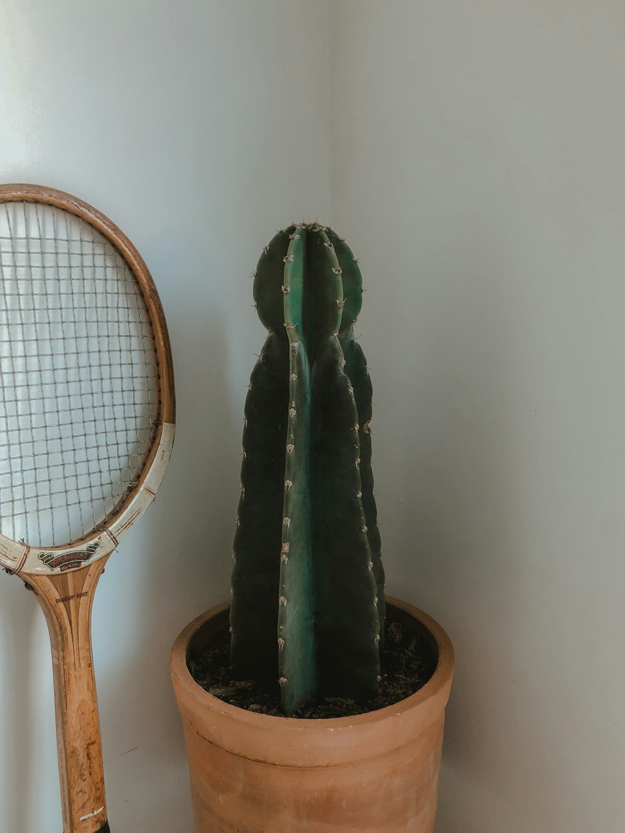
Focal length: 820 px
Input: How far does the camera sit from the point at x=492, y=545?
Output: 0.677 metres.
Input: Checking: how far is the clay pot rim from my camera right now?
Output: 0.562 metres.
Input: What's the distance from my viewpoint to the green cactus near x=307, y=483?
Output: 0.612 metres.
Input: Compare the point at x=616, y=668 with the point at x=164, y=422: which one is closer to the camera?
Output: The point at x=616, y=668.
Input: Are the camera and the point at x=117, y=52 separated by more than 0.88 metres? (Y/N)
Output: N.
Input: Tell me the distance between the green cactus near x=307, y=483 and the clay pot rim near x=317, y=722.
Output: 0.167 metres.
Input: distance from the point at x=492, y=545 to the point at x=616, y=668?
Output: 0.135 metres.
